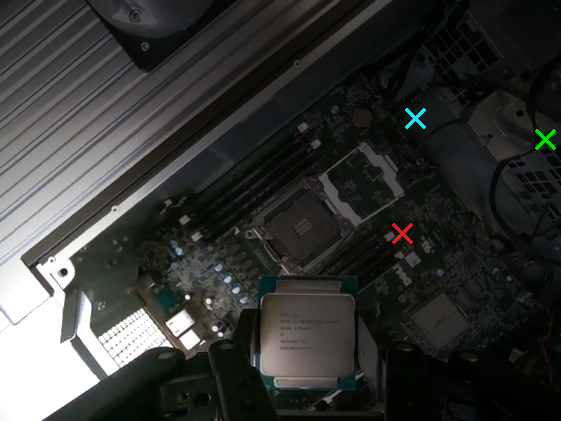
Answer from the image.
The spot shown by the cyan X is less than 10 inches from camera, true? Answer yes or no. No
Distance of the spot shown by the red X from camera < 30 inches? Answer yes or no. Yes
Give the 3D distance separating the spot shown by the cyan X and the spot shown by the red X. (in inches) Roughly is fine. Around 5 inches
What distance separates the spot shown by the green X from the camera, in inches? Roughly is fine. Around 11 inches
